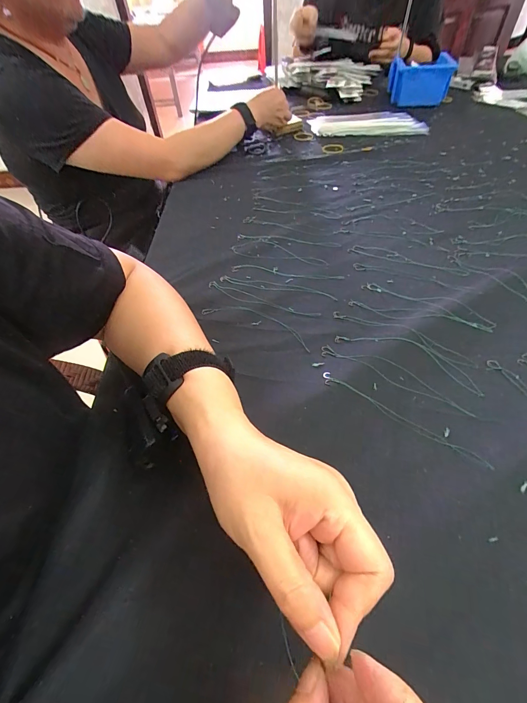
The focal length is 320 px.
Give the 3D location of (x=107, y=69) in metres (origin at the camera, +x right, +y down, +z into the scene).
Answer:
(-0.345, -0.623, 0.709)

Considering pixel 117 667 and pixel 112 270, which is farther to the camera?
pixel 112 270

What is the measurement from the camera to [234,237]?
49.0 cm

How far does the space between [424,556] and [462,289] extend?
0.30m

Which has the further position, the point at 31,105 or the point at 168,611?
the point at 31,105

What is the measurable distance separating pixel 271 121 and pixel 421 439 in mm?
711

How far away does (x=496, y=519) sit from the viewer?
0.23 m

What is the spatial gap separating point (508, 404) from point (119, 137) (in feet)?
2.31

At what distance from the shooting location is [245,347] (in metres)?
0.35

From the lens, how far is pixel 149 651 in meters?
0.20

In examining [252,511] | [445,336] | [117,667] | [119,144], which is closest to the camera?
[252,511]

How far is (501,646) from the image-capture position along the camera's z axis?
19.5cm

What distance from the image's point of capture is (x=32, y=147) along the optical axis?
56.2cm

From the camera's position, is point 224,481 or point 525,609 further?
point 525,609

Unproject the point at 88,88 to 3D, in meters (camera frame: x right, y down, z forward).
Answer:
(-0.353, -0.530, 0.647)

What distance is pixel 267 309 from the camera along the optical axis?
0.38 metres

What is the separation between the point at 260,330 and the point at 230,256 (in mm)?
150

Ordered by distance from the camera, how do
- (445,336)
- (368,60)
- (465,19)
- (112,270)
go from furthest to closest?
(465,19), (368,60), (445,336), (112,270)

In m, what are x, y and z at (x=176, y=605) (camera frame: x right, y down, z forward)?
(-0.060, 0.174, 0.220)

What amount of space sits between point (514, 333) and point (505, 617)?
10.14 inches

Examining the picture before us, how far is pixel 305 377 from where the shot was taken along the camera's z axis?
1.045ft

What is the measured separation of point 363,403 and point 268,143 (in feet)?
2.13

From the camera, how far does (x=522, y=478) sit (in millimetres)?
247
